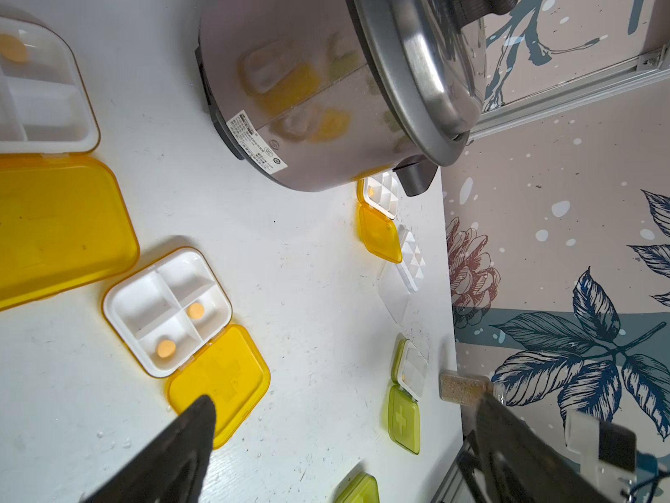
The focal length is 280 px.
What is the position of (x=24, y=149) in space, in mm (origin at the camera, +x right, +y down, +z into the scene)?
(-165, -51, 154)

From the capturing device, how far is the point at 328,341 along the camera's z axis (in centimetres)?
34.2

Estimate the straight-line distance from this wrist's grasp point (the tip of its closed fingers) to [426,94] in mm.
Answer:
152

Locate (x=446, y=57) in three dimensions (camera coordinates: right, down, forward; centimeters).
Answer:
(6.3, -10.2, 15.4)

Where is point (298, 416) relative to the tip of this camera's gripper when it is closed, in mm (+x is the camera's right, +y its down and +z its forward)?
(-40, 112, 202)

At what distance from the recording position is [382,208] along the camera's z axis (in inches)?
17.11

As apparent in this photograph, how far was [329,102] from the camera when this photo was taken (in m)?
0.171

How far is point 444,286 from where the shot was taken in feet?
2.150

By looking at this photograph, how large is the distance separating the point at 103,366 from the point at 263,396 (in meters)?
0.122

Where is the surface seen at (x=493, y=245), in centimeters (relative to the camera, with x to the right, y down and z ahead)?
(38.4, -1.4, 67.0)

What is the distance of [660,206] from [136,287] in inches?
30.28

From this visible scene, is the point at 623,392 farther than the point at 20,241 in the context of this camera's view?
Yes

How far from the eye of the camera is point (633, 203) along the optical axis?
50.2 centimetres

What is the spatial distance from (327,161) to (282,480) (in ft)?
0.926

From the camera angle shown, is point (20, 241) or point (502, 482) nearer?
point (502, 482)

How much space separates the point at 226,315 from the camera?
0.763ft

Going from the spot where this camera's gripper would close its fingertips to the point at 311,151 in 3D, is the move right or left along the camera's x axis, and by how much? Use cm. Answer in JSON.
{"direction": "left", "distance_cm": 2.0}

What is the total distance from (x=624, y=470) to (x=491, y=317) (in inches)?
17.78

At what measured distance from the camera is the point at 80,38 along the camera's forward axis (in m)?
0.186

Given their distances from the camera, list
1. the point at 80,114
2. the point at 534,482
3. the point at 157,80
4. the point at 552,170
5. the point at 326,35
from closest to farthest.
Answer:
1. the point at 534,482
2. the point at 326,35
3. the point at 80,114
4. the point at 157,80
5. the point at 552,170

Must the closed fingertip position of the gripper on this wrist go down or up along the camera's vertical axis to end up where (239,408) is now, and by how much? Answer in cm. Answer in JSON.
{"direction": "down", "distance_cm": 7.7}

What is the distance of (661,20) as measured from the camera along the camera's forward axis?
42.4 cm

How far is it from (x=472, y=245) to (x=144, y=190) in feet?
2.286

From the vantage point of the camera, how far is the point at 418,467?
490 mm

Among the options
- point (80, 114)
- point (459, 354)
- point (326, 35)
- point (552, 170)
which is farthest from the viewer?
point (459, 354)

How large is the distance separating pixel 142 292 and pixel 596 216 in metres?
0.735
